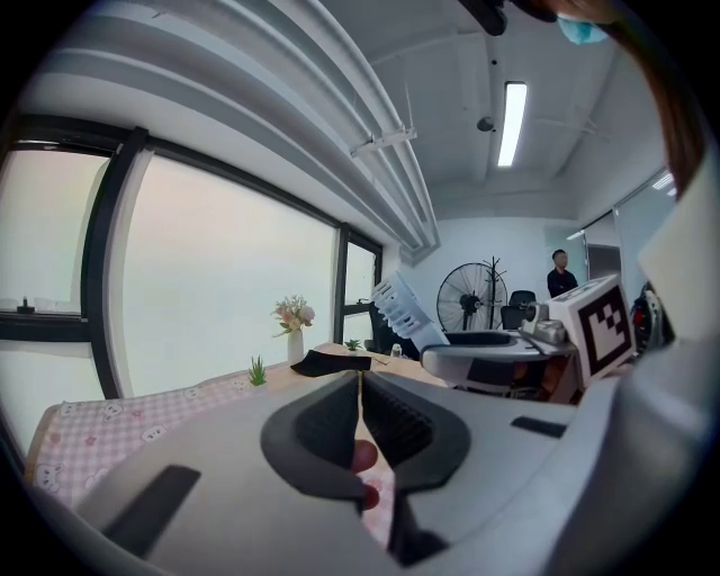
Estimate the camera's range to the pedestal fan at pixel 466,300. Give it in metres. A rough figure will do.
1.5 m
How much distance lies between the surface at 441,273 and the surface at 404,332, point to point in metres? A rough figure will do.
3.1 m
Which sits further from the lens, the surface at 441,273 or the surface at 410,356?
the surface at 441,273
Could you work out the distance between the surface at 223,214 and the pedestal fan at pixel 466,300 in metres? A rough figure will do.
2.1 m
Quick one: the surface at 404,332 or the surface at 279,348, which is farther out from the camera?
the surface at 279,348
